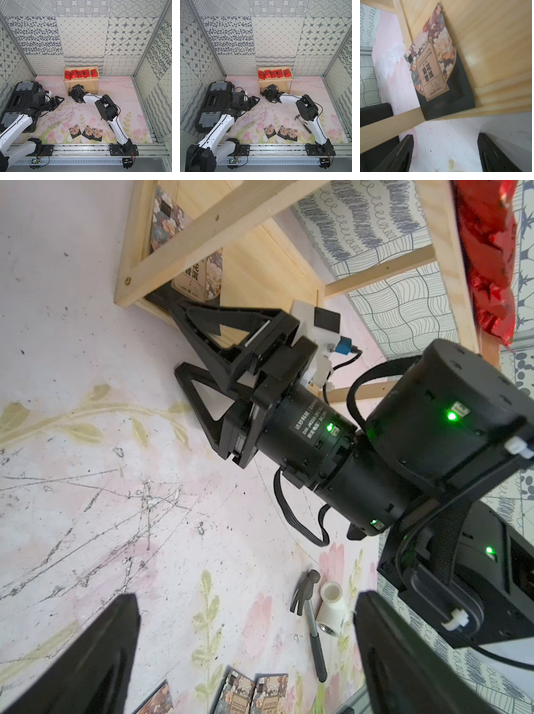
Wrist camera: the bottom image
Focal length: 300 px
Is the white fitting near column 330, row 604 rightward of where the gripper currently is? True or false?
True
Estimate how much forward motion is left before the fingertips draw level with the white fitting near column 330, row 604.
237 millimeters
